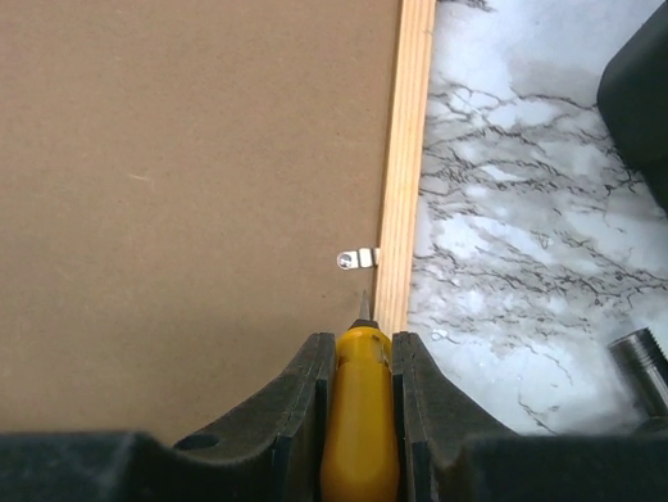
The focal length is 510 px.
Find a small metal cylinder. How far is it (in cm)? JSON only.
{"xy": [648, 362], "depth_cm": 22.5}
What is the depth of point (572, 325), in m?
0.243
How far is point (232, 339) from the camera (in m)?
0.227
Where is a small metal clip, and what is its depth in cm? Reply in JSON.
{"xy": [355, 261], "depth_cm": 23.2}
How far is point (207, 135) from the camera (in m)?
0.234
